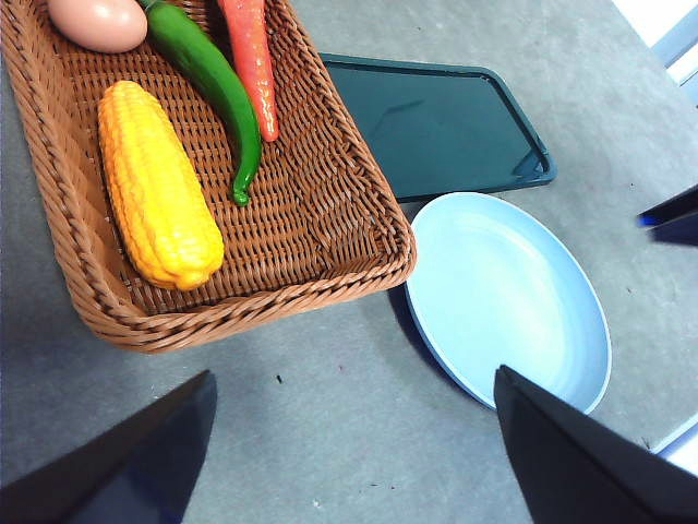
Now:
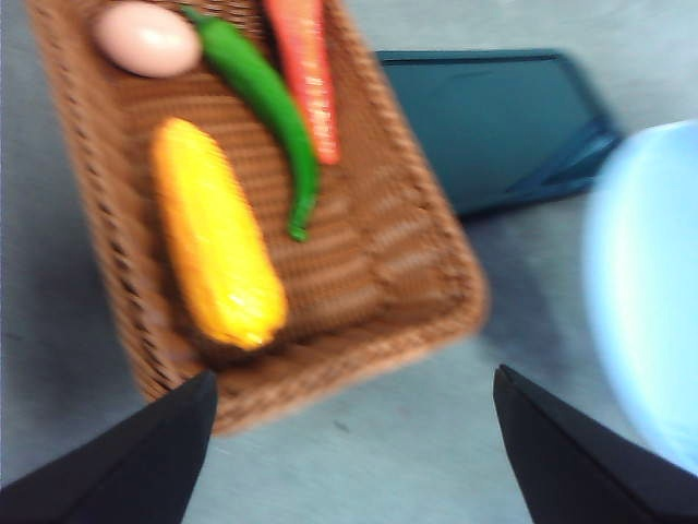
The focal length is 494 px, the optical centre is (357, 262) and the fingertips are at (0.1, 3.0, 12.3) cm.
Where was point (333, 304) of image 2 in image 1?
[275, 264]
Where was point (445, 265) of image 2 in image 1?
[378, 226]
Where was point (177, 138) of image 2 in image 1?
[122, 93]
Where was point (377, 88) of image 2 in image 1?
[317, 71]
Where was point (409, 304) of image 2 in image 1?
[345, 264]
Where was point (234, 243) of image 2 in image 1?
[178, 187]
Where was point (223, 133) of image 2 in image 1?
[169, 107]
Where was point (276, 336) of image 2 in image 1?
[219, 289]
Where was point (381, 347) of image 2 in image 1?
[321, 287]
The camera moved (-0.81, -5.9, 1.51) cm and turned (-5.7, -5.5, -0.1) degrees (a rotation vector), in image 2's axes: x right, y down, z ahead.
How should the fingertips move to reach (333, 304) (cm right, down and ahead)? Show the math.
Same point in image 1: (275, 264)
Lens distortion: small
Without the rotation = (275, 264) rotated by (5.7, 5.5, 0.1) degrees = (323, 215)
Parallax in y = 215 - 304 = -89 px
Pixels from centre = 215 - 262 = -47 px
Depth = (focal length * move down - pixels from centre * move ahead) / parallax = (494 * (-5.9) - (-47) * 1.51) / (-89) = (-2914.6 - (-70.97)) / (-89) = -2843.63 / (-89) = 32.0 cm
Right of the camera = (x - centre x) * depth / focal length = (333 - 357) * 32.0 / 494 = -1.6 cm
Down from the camera = (y - centre y) * depth / focal length = (304 - 262) * 32.0 / 494 = 2.7 cm
Offset = (right, down, depth) - fingertips = (-1.6, 2.7, 32.0) - (0.1, 3.0, 12.3) = (-1.7, -0.3, 19.7) cm
If I closed now, would that point be between the fingertips? no
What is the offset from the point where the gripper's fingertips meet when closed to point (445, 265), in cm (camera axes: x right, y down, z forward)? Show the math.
Same point in image 1: (378, 226)
Lens distortion: small
Without the rotation = (378, 226) rotated by (5.7, 5.5, 0.1) degrees = (427, 176)
Parallax in y = 176 - 265 = -89 px
Pixels from centre = 176 - 262 = -86 px
Depth = (focal length * move down - pixels from centre * move ahead) / parallax = (494 * (-5.9) - (-86) * 1.51) / (-89) = (-2914.6 - (-129.86)) / (-89) = -2784.74 / (-89) = 31.3 cm
Right of the camera = (x - centre x) * depth / focal length = (445 - 357) * 31.3 / 494 = 5.6 cm
Down from the camera = (y - centre y) * depth / focal length = (265 - 262) * 31.3 / 494 = 0.2 cm
Offset = (right, down, depth) - fingertips = (5.6, 0.2, 31.3) - (0.1, 3.0, 12.3) = (5.5, -2.8, 19.0) cm
If I closed now, would that point be between the fingertips? no
